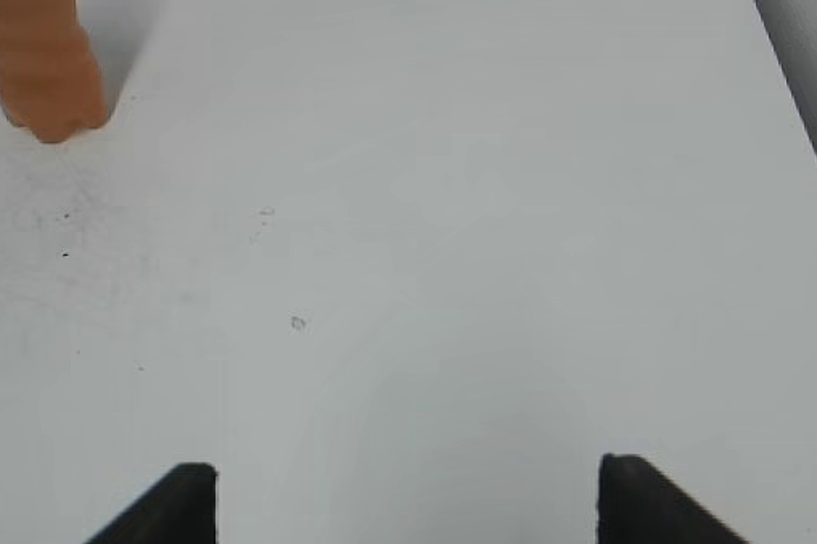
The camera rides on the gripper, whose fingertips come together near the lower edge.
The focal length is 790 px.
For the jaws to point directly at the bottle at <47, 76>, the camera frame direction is up.
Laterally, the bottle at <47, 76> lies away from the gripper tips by twenty centimetres to the left.
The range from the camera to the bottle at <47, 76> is forty-five centimetres.
